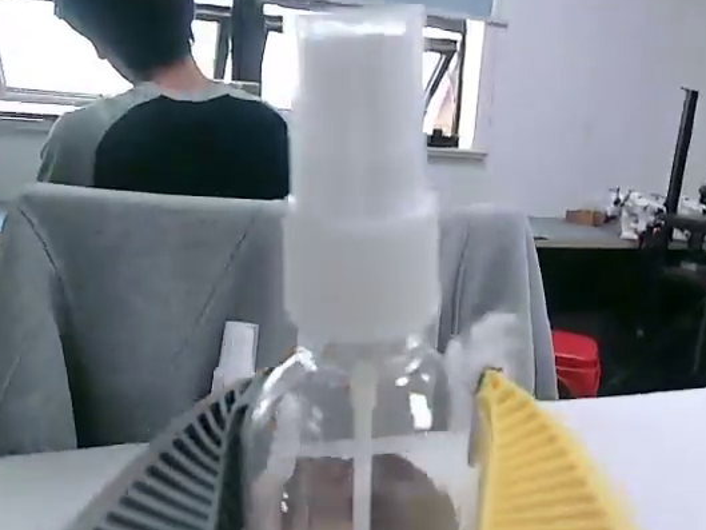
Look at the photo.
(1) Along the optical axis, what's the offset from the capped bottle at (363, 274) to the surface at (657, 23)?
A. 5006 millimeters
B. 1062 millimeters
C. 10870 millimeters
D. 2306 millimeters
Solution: D
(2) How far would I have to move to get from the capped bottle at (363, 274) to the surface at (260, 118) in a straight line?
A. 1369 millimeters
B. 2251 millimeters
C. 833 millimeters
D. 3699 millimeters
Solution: C
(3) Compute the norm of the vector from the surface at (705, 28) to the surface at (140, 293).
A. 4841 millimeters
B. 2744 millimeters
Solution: B
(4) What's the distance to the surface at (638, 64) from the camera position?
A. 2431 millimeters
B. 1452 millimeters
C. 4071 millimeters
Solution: A
